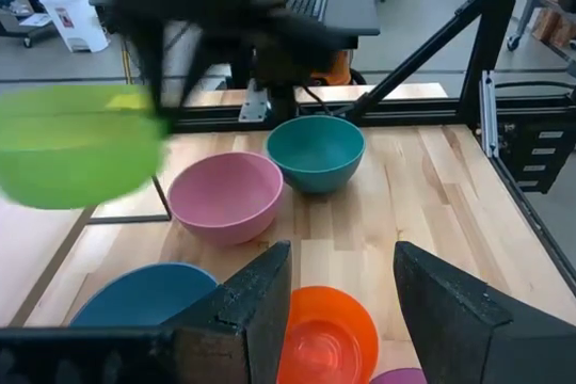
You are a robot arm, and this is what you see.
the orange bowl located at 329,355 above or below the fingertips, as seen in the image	below
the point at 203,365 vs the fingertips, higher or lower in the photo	lower
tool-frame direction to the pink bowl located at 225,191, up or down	down
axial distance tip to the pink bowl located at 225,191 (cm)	38.3
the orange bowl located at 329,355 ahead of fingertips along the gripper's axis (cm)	18.2
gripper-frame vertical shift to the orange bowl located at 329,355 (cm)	down by 22.2
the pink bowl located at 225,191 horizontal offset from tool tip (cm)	left by 13.9
